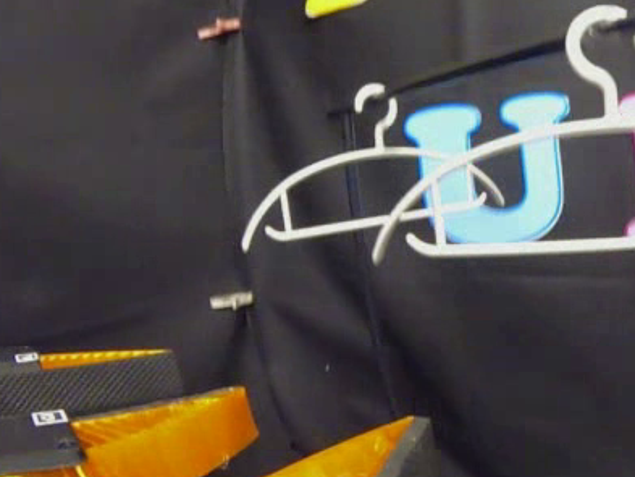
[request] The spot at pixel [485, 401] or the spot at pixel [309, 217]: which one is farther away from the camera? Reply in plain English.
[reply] I'd go with the spot at pixel [309, 217].
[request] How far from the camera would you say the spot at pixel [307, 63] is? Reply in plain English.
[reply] It's roughly 43.0 inches from the lens.
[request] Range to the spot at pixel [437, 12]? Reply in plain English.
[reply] About 35.2 inches.
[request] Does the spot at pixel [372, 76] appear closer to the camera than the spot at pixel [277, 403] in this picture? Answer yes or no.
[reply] yes
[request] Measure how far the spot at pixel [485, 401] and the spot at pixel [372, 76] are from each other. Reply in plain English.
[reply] That's roughly 30.0 inches.
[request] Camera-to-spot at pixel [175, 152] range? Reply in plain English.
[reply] About 45.2 inches from the camera.
